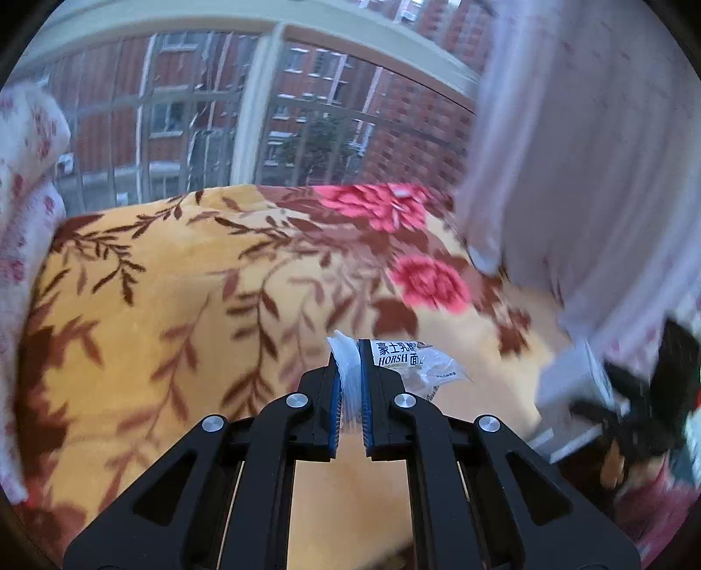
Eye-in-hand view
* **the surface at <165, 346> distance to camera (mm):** 261
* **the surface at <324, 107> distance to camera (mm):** 608
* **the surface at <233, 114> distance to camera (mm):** 498
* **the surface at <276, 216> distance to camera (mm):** 540
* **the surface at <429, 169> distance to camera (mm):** 938
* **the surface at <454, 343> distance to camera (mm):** 428
